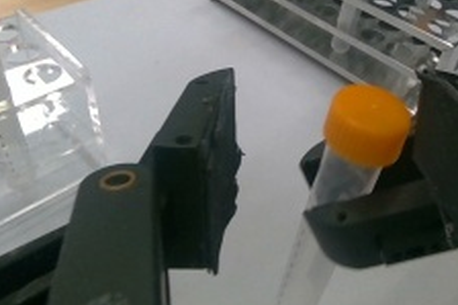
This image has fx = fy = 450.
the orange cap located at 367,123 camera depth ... 0.109 m
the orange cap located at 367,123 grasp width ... 0.020 m
